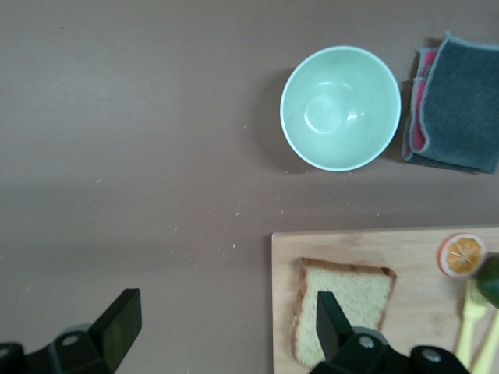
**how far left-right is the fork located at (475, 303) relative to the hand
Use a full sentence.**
Measured left/right from the fingertips, the fork located at (475, 303) sits 11.5 in to the right.

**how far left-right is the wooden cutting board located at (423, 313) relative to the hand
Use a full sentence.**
Measured left/right from the fingertips, the wooden cutting board located at (423, 313) sits 9.2 in to the right.

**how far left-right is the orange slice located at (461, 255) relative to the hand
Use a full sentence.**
Measured left/right from the fingertips, the orange slice located at (461, 255) sits 10.6 in to the right.

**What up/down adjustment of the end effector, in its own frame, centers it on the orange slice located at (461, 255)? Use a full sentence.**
The gripper's vertical error to the orange slice located at (461, 255), expressed in its own frame, is 1.8 in down.

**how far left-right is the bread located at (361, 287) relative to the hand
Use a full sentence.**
Measured left/right from the fingertips, the bread located at (361, 287) sits 5.6 in to the right.

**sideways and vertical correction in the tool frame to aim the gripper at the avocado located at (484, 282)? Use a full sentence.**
The in-plane displacement from the gripper axis to the avocado located at (484, 282) amounts to 11.1 in to the right and 2.7 in down.

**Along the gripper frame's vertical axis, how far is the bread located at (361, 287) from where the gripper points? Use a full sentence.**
The TCP, moving up or down in the gripper's frame to center on the bread located at (361, 287), needs to go 3.2 in down.

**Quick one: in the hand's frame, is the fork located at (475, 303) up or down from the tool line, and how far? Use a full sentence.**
The up/down offset of the fork located at (475, 303) from the tool axis, in gripper coordinates, is 4.2 in down.

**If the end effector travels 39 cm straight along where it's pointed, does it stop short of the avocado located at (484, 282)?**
nope

